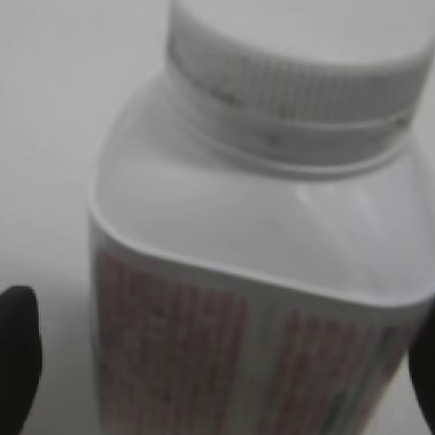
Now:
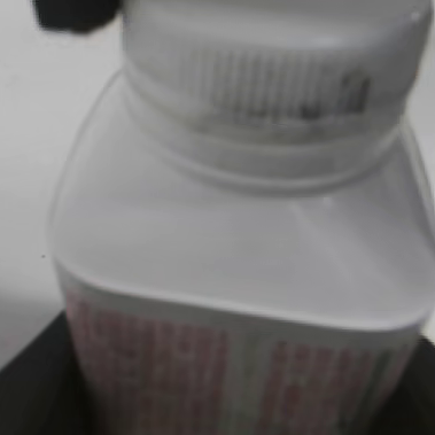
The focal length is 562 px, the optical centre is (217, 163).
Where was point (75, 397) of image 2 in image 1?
on the gripper
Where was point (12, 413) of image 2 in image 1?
on the gripper
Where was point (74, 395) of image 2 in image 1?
on the gripper
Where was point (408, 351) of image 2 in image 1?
on the gripper
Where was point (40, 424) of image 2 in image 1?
on the gripper
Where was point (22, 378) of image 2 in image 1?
on the gripper
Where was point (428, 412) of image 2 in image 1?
on the gripper
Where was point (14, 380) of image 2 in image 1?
on the gripper
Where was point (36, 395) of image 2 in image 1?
on the gripper
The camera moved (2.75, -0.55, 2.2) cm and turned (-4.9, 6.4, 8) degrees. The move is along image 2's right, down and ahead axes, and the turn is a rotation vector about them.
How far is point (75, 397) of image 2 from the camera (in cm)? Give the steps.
Same point in image 1: it moves with the camera, so can't triangulate
Depth ≈ 9.0 cm
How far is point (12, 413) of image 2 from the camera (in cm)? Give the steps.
Same point in image 1: it moves with the camera, so can't triangulate
Depth ≈ 7.4 cm
